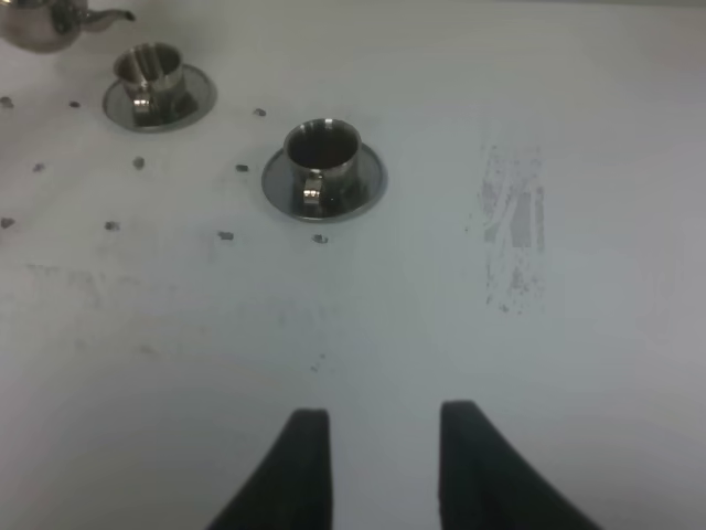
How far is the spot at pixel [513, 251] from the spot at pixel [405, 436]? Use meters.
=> 0.16 m or so.
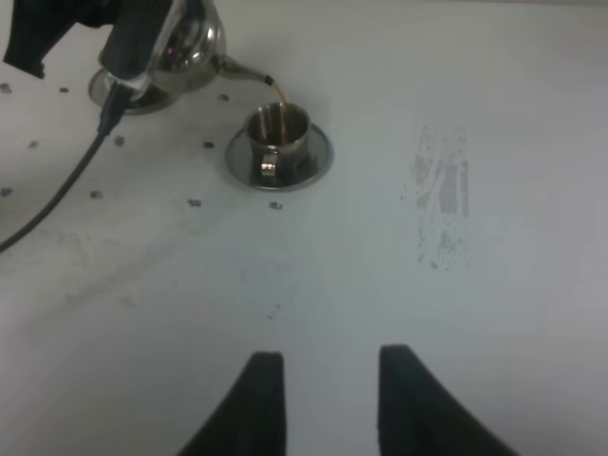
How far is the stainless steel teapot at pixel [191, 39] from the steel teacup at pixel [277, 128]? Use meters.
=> 0.13 m or so.
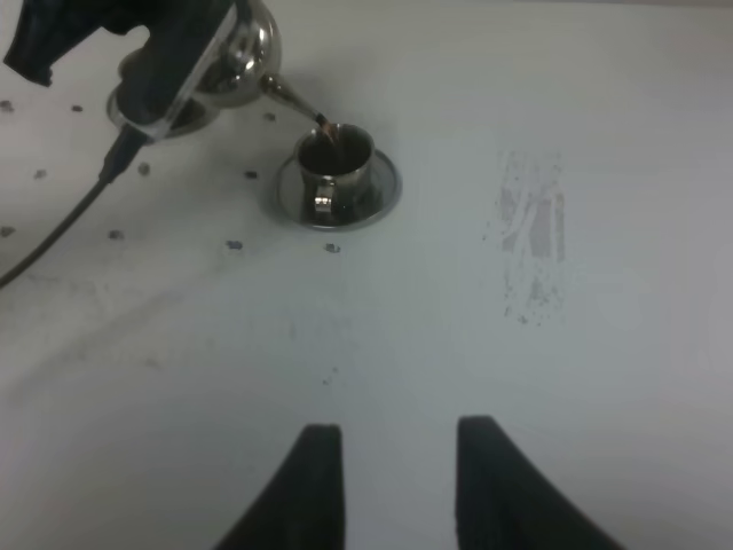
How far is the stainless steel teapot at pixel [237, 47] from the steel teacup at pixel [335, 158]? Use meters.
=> 0.13 m or so.
